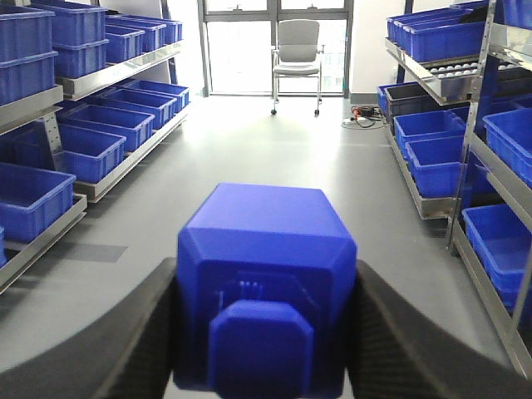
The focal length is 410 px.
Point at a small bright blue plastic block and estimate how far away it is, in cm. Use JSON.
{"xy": [262, 237], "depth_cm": 9.9}
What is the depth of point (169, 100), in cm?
325.9
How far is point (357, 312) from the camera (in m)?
0.099
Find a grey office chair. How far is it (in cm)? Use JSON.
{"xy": [297, 50], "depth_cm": 429.5}
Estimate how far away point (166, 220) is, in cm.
225.6
